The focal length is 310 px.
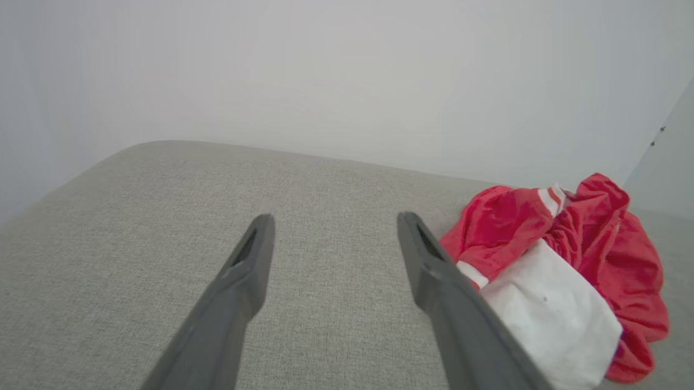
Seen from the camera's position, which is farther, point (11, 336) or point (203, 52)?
point (203, 52)

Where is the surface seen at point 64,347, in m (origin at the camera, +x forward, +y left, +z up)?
(0.199, 0.188, -0.102)

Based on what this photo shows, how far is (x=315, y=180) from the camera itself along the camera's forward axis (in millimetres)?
406

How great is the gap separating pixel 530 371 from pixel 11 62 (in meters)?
0.85

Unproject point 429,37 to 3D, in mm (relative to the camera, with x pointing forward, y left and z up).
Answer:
(550, -151, 290)

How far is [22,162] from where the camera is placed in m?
0.62

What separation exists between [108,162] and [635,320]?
1.983 ft

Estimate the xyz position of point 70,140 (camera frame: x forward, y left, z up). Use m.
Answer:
(0.619, 0.589, 0.116)

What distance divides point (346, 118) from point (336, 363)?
48.7 centimetres

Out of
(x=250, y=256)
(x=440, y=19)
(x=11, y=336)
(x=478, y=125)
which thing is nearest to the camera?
(x=250, y=256)

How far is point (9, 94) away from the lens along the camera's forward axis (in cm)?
53.7

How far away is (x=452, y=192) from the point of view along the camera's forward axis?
41.3 cm

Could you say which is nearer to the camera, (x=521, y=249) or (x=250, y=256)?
(x=250, y=256)

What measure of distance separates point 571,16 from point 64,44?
93.4cm

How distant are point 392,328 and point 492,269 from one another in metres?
0.09

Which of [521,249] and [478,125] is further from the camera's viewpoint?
[478,125]

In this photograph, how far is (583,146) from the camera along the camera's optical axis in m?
0.69

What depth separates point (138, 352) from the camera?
20.5 centimetres

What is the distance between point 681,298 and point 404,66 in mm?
494

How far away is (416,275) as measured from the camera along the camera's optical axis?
0.273ft

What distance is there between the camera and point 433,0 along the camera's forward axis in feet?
1.70

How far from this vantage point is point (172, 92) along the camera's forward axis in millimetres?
571

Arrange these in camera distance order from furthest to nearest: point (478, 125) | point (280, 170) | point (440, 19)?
point (478, 125) → point (440, 19) → point (280, 170)
